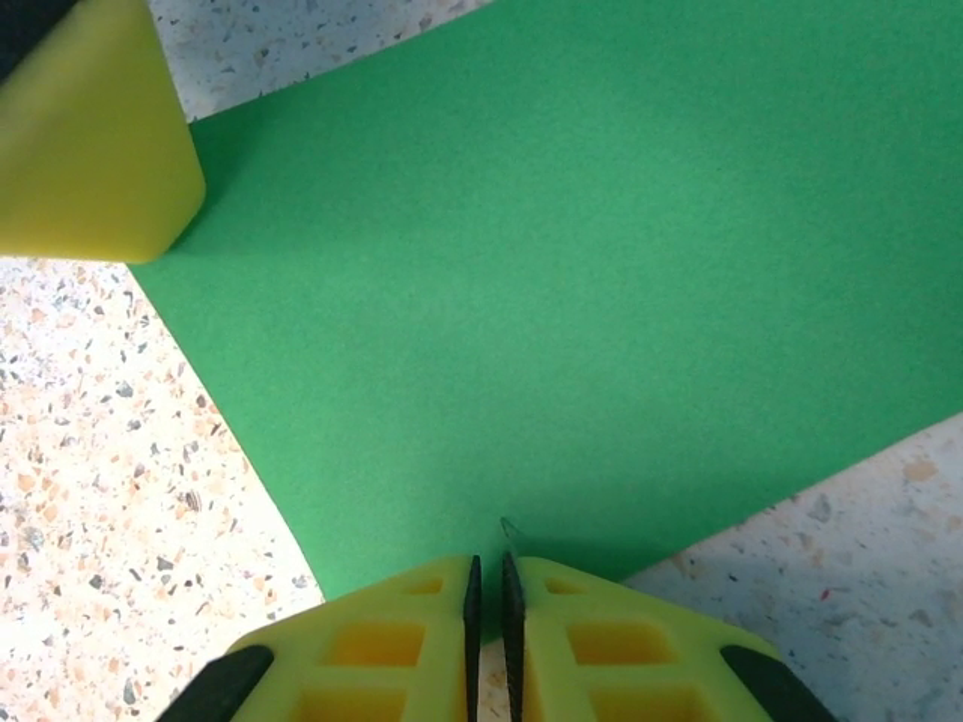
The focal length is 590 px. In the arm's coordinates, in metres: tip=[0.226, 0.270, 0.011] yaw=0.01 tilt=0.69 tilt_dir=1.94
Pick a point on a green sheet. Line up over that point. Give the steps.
Green sheet: at (599, 271)
Going straight down, the gripper lands at: (497, 582)
Gap right in the image ~ 0.018 m
Gap up in the image ~ 0.050 m
Image right, in the arm's axes = (cos(yaw), sin(yaw)) = (cos(0.01), sin(0.01)) = (1.000, 0.010)
Image up, in the arm's axes = (-sin(yaw), cos(yaw)) = (-0.010, 1.000)
Move = gap right * image right + gap up * image up = 0.018 * (1.000, 0.010) + 0.050 * (-0.010, 1.000) = (0.017, 0.050) m
Target = tip + move = (0.226, 0.270) + (0.017, 0.050) = (0.243, 0.320) m
Distance to move = sqrt(0.017**2 + 0.050**2) = 0.053 m
Already lined up (within 0.02 m)? 0.053 >= 0.02, so no
